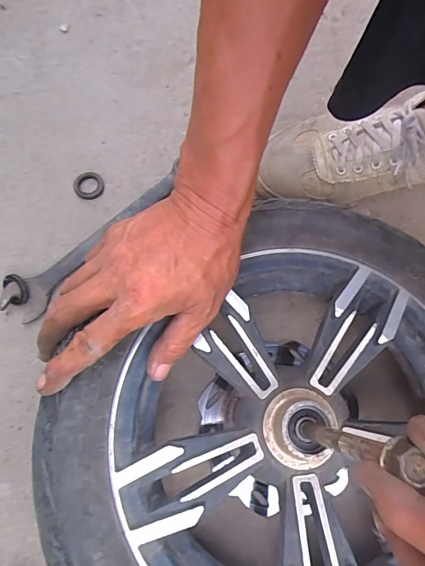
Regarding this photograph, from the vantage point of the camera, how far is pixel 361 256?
1.041 ft

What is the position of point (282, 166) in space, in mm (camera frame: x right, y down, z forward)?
(72, -122, 400)

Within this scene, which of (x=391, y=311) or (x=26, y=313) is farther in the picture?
(x=26, y=313)

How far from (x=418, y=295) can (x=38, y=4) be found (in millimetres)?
565

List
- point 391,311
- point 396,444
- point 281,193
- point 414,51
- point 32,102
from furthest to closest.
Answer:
point 32,102, point 281,193, point 391,311, point 414,51, point 396,444

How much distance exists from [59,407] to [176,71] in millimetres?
405

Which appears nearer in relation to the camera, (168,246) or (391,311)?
(168,246)

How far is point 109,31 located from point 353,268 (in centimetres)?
42.1

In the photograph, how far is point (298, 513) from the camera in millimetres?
275

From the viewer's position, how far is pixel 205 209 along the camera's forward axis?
258 millimetres

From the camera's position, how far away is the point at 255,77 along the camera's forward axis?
22.3 cm

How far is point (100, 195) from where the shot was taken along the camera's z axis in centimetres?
41.3

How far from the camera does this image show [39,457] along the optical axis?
0.262 metres

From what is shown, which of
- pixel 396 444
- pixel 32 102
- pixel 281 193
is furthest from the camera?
pixel 32 102

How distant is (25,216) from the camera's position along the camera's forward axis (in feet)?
1.323

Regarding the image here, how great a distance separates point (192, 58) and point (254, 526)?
0.507m

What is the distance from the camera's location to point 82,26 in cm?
48.4

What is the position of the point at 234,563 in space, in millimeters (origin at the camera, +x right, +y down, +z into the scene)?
(18, 231, 316)

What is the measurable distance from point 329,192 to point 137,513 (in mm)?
326

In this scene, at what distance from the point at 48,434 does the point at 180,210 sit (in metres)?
0.177

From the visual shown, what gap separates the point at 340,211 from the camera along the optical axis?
326 millimetres

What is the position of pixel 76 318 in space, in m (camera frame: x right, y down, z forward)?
(-0.096, 0.026, 0.272)

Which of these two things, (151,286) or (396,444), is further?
(151,286)
